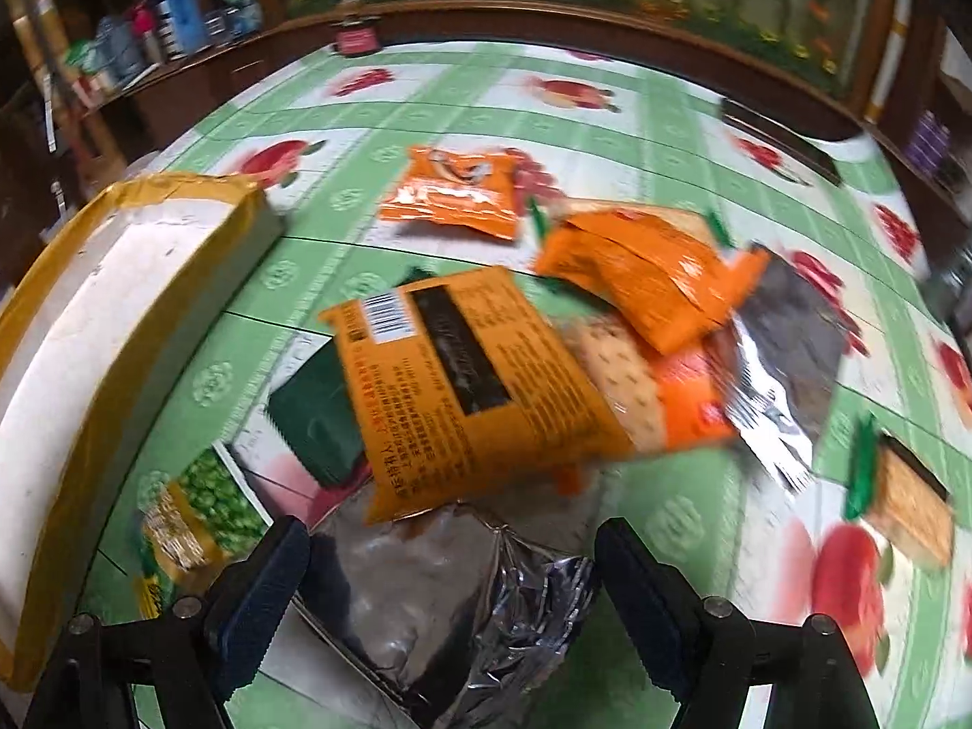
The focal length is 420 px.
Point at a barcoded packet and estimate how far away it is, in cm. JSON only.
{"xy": [466, 382], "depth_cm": 12.3}
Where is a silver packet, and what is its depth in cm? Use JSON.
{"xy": [439, 621], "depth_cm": 9.7}
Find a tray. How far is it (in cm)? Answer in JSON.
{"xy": [118, 362], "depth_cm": 12.9}
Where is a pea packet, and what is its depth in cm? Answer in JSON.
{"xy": [193, 518], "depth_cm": 12.4}
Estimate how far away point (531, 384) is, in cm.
12.2
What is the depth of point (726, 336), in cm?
11.9
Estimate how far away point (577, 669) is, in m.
0.11
